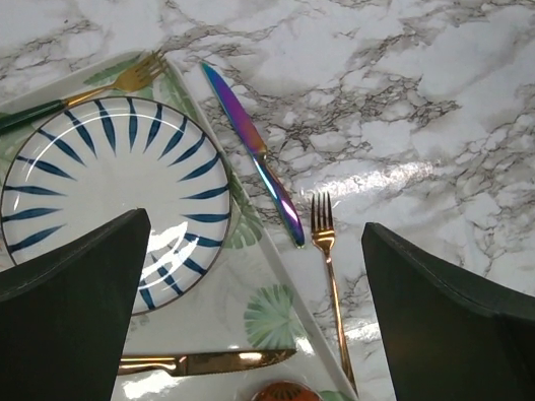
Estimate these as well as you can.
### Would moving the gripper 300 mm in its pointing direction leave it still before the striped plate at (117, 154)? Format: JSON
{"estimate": false}

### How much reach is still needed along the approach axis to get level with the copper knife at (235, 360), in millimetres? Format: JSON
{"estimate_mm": 28}

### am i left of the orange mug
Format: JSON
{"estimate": true}

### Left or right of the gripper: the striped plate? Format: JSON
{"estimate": "left"}

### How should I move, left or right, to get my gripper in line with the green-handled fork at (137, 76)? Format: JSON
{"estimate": "left"}

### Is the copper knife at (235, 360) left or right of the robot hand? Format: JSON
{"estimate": "left"}

